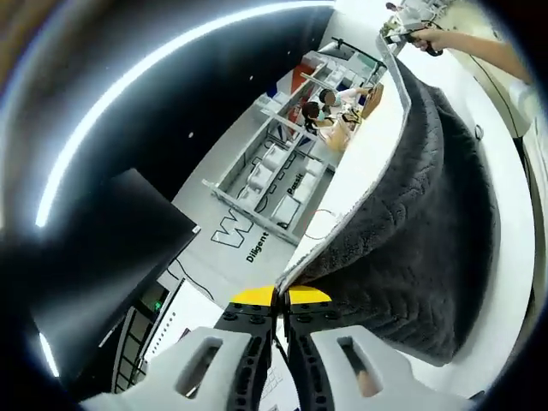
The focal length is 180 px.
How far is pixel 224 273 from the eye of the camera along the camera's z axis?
2.540 m

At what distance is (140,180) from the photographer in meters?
0.470

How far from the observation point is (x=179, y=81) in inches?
61.07

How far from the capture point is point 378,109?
3.287ft

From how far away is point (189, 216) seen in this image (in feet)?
8.822

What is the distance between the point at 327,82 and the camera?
318.5cm

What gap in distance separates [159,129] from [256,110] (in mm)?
1759

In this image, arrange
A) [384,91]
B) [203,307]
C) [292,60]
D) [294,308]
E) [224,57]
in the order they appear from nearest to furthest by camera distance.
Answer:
[294,308]
[203,307]
[384,91]
[224,57]
[292,60]

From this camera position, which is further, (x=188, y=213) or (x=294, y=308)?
(x=188, y=213)

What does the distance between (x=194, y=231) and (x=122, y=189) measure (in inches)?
11.12

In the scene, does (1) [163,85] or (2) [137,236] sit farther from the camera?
(1) [163,85]

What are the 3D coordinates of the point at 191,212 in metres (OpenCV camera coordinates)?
(-1.394, 0.134, 2.710)

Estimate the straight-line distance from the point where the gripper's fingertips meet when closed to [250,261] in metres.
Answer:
2.694

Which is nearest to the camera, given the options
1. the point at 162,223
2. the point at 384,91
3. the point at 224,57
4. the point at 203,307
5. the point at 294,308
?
the point at 294,308

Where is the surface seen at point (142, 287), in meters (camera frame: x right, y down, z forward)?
(-0.303, 0.186, 0.291)

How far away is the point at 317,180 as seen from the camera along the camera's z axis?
260.9cm

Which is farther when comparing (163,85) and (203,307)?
(163,85)

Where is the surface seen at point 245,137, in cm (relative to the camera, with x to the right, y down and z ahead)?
(-59.7, -125.9, 320.0)

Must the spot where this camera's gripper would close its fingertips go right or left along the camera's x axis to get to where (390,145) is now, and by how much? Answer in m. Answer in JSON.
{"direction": "right", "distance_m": 0.448}

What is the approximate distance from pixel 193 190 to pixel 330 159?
7.310ft

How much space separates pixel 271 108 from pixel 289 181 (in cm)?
130.6

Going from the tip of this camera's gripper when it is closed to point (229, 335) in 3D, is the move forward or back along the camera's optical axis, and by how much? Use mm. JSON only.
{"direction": "back", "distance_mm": 70}

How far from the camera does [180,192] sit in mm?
2770

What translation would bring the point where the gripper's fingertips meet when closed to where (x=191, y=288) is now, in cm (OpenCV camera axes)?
(-19.2, 13.9, 22.1)

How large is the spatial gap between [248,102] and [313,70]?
240.6 centimetres

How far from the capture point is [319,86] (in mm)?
3375

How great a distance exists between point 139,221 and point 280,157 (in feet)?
7.417
